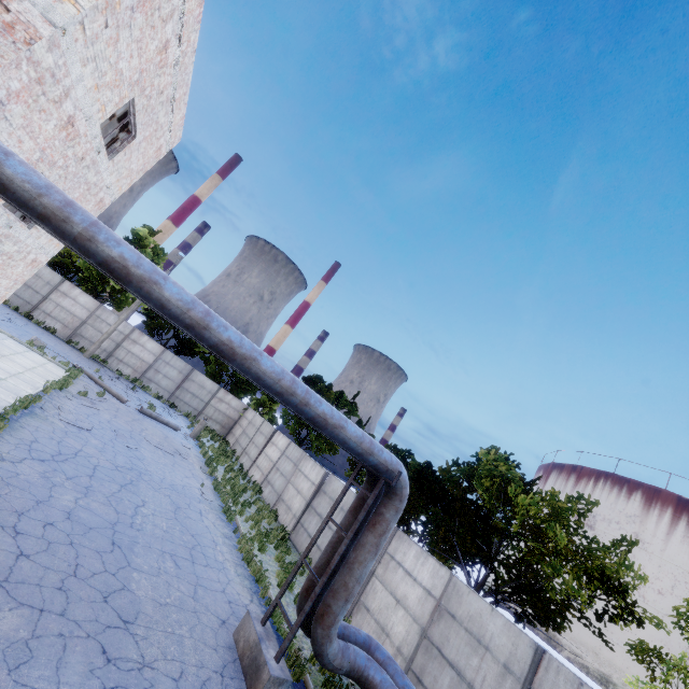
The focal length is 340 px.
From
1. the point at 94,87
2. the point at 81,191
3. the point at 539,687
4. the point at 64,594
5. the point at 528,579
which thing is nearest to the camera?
the point at 64,594

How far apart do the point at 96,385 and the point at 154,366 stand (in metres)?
9.52

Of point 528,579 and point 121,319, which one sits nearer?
point 528,579

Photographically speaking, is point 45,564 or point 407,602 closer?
point 45,564

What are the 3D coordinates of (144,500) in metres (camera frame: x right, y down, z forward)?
(-6.50, 5.07, 11.22)

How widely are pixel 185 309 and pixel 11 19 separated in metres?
6.15

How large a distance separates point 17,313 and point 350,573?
2941 centimetres

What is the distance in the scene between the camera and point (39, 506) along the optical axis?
303 inches

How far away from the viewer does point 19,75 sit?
6.55 m

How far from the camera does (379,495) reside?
29.5 feet

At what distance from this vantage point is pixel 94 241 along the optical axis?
5.10 m

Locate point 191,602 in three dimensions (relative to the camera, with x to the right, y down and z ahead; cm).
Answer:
(-359, 604, 807)

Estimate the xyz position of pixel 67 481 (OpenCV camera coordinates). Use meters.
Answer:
(-7.48, 3.70, 9.30)

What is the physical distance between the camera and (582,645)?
52.2 meters

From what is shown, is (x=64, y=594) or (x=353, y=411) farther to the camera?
(x=353, y=411)

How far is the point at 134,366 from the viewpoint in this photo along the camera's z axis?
28.8 m

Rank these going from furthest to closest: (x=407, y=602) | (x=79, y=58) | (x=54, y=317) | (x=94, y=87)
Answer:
(x=54, y=317), (x=407, y=602), (x=94, y=87), (x=79, y=58)

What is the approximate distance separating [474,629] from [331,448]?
1776 cm

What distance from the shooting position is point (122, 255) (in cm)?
528

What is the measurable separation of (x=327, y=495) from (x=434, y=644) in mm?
8276

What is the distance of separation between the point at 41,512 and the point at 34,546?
1.20 m

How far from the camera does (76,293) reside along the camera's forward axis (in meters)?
26.6

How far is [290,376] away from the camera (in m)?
6.80
